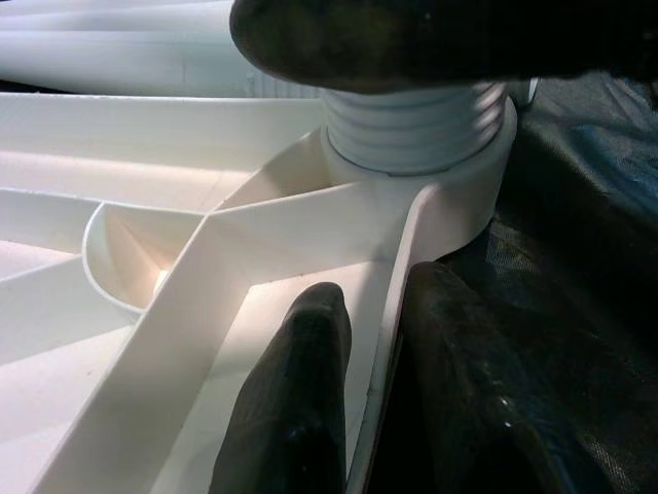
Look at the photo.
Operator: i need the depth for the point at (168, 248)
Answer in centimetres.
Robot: I'd say 14.0 centimetres.
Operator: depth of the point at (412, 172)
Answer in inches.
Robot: Close to 4.2 inches.
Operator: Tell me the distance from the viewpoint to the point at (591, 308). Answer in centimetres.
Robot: I'd estimate 10.2 centimetres.
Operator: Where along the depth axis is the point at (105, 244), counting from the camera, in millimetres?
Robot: 128 millimetres, roughly.
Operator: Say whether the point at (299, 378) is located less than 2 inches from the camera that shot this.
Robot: no
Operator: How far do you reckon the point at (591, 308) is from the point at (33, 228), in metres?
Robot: Around 0.191 metres, point to point.
